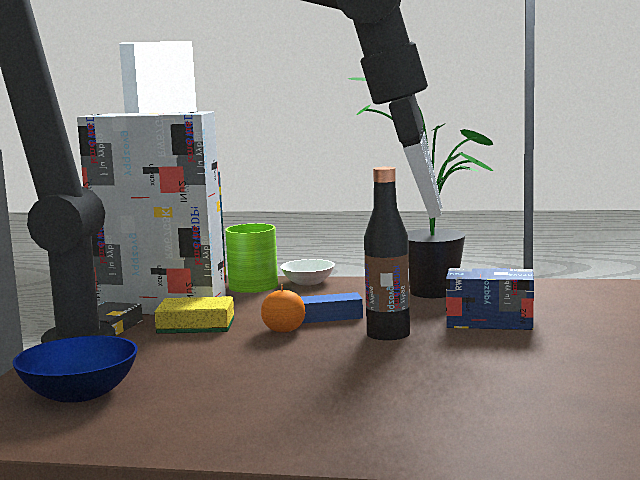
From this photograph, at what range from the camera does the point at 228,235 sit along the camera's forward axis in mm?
1539

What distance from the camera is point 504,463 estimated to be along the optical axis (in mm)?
889

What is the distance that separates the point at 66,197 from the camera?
3.858 ft

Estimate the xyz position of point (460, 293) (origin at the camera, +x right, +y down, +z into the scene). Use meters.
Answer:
(0.195, 0.074, 1.296)

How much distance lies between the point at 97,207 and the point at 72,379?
27.0 centimetres

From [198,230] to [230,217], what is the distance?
4.611 metres

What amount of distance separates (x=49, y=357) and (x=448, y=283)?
0.538 metres

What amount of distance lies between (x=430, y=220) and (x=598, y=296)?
0.926ft

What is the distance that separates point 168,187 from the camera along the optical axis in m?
1.384

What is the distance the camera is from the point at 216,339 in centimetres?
130.1

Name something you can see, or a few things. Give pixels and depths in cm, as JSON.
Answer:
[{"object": "bowl", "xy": [76, 361], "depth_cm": 116.7}, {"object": "block", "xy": [333, 307], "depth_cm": 136.1}]

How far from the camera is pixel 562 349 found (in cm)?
120.3

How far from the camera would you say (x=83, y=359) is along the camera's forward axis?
3.836ft

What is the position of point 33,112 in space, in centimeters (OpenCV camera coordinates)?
(-35.6, -15.9, 116.2)

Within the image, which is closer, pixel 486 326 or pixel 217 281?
pixel 486 326

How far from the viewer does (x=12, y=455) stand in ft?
3.119

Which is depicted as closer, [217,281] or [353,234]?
[217,281]

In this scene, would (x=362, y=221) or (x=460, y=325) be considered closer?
(x=460, y=325)
